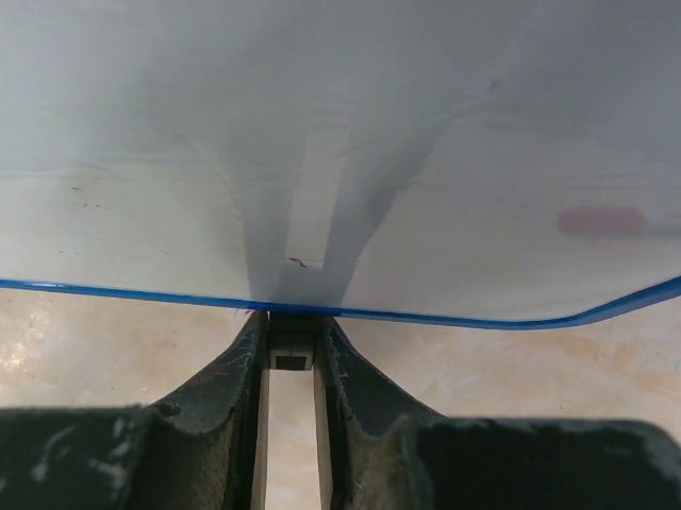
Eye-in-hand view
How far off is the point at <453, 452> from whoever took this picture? Roughly 3.3 cm
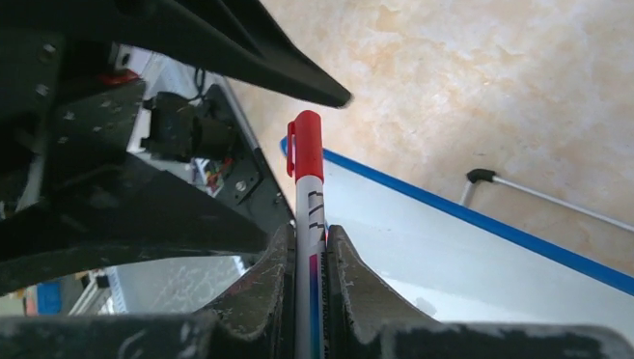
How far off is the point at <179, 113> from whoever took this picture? Roughly 53.2 cm
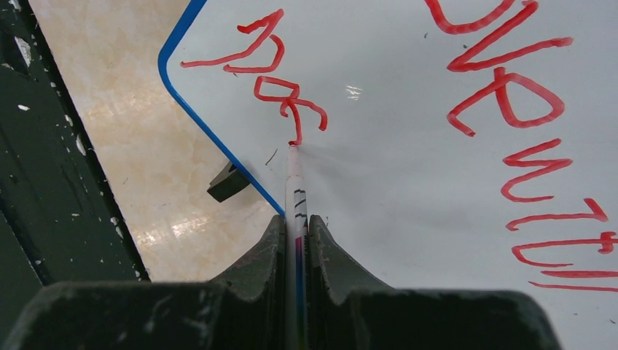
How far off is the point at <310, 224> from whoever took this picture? Roughly 12.2 cm
